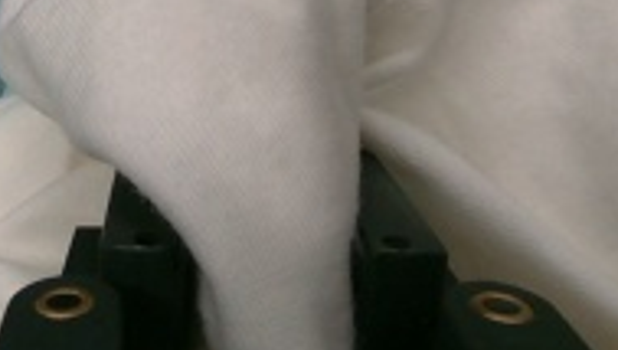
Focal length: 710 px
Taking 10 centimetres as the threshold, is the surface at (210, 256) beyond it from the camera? No.
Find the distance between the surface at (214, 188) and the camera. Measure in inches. 3 inches.
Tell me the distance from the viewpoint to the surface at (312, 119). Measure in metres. 0.08 metres.
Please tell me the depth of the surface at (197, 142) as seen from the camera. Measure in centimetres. 8 centimetres.
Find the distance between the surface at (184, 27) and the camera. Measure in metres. 0.08 metres.
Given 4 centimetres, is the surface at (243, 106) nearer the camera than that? No.
